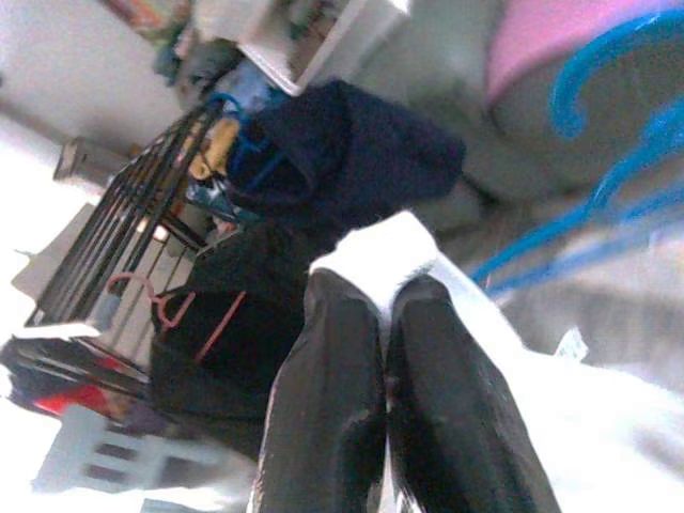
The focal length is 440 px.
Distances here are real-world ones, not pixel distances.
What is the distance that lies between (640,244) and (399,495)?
1019 millimetres

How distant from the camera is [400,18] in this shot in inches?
40.39

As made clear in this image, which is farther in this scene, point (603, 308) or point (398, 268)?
point (603, 308)

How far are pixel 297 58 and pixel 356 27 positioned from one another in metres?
0.18

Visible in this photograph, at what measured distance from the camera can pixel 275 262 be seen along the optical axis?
70.6 cm

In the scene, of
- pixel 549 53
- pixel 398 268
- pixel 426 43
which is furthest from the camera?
pixel 426 43

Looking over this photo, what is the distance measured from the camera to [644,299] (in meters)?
0.83

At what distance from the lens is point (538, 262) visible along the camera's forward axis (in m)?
1.04

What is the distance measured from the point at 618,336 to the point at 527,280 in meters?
0.24

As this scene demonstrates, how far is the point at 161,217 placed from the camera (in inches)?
29.03

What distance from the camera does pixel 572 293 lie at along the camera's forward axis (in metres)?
0.94

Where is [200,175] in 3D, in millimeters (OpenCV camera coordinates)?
(-439, -242, 1310)

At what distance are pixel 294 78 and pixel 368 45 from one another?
0.684 feet

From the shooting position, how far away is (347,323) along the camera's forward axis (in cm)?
6.9

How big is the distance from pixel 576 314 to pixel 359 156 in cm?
57.1

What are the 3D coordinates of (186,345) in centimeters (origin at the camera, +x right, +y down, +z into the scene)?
(-27.0, 15.5, 73.3)

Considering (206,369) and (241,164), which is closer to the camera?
(206,369)

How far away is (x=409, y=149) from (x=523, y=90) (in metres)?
0.23

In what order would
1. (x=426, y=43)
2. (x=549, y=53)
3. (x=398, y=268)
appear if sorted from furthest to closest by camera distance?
(x=426, y=43) > (x=549, y=53) > (x=398, y=268)

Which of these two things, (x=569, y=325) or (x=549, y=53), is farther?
(x=569, y=325)

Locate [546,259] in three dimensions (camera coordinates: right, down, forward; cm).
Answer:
(48.4, 1.0, 102.4)

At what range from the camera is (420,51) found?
885 millimetres

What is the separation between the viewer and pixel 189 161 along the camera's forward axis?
2.592 ft
